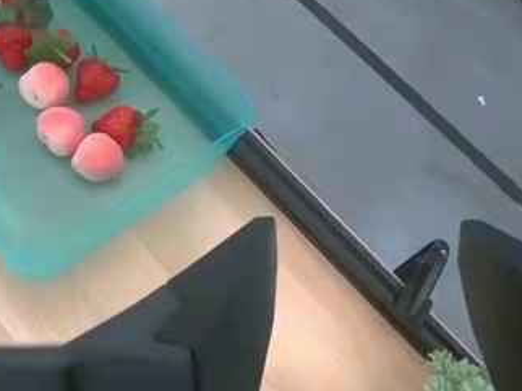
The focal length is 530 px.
Tell me the width of the produce at x=99, y=154 in the real world.
A. 3.2 centimetres B. 5.2 centimetres
Answer: A.
What's the distance from my viewpoint to the red strawberry at x=96, y=85?
A. 76.3 centimetres B. 148.5 centimetres C. 39.2 centimetres
Answer: C.
How far back from the lens is the produce at x=99, y=154?
A. 19.5 centimetres B. 35.6 centimetres
Answer: B.
Measure how far the red strawberry at x=96, y=85 and the produce at x=99, y=154 are from each other.
A. 9.8 centimetres B. 3.0 centimetres C. 4.4 centimetres D. 6.6 centimetres
Answer: D.
